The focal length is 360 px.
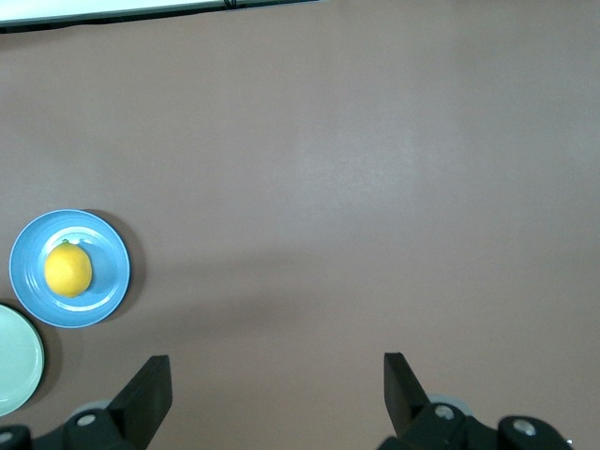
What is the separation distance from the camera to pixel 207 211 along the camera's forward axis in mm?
614

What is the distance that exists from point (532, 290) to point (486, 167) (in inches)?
8.95

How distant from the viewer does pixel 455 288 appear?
2.034 ft

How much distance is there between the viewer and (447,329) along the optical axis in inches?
24.54

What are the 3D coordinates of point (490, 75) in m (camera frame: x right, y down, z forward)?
(0.316, -0.254, 0.603)

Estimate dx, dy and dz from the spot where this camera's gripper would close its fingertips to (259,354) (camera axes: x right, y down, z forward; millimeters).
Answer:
(-64, 162, 462)

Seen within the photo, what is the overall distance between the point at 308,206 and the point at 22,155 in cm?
49.3

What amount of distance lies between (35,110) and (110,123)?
0.128 meters

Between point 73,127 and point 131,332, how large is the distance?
0.362 metres

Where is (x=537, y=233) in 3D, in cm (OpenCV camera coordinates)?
(40.3, 1.2, 61.5)

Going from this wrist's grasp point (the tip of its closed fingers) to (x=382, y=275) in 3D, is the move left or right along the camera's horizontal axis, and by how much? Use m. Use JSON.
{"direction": "right", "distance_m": 0.147}

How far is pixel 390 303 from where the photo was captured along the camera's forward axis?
2.039 feet

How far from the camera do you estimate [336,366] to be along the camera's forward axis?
0.627 metres

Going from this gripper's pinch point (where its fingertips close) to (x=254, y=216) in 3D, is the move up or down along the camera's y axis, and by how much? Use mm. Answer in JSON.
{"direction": "up", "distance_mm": 78}

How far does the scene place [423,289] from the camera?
0.620 m

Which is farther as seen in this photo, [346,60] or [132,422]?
[346,60]

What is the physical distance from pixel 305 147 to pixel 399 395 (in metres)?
0.522

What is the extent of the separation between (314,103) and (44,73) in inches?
17.97

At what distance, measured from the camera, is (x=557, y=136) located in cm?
60.7

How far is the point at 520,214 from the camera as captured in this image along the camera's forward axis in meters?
0.614

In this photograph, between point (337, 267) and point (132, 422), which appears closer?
point (132, 422)

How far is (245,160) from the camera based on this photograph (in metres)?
0.611

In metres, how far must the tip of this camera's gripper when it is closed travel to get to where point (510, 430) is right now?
0.095

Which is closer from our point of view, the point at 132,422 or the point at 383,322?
the point at 132,422

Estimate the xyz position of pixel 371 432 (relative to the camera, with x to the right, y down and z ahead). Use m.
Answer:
(0.122, 0.362, 0.633)
